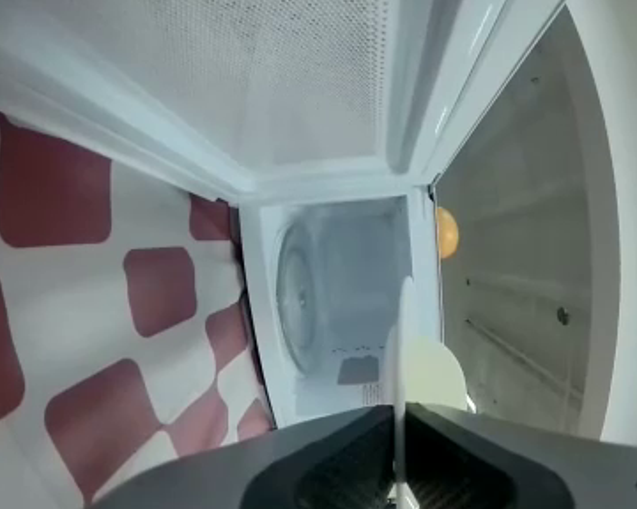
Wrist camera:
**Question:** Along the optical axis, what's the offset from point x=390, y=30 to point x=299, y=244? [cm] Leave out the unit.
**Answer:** 37.1

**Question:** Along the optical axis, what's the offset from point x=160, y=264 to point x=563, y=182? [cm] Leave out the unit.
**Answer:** 210.8

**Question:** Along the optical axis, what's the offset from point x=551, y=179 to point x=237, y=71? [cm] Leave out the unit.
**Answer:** -243.3

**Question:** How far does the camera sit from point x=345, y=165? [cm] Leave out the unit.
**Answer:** 24.8

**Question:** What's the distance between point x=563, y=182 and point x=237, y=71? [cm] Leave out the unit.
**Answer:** 378.2

